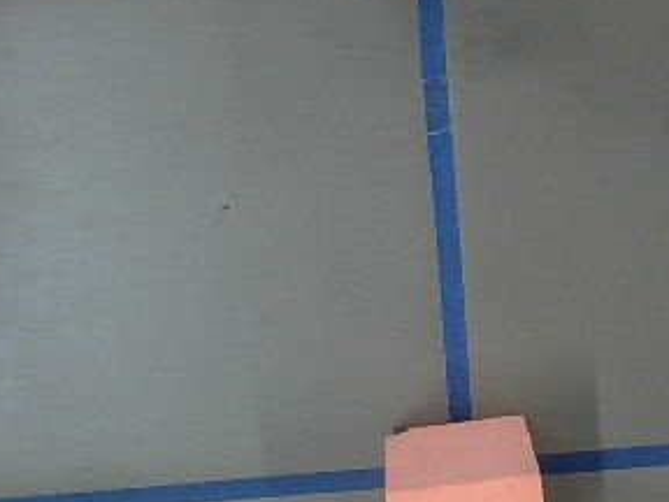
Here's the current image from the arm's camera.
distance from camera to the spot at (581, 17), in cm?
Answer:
43.3
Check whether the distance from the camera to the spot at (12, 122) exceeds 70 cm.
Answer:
No.
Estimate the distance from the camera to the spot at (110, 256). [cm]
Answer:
47.5
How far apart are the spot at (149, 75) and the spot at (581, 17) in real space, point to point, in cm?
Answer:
18.2
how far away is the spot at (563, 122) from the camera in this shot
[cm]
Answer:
44.6
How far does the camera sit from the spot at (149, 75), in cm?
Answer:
45.2
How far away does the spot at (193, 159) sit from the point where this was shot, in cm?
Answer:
46.0
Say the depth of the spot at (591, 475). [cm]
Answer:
48.8
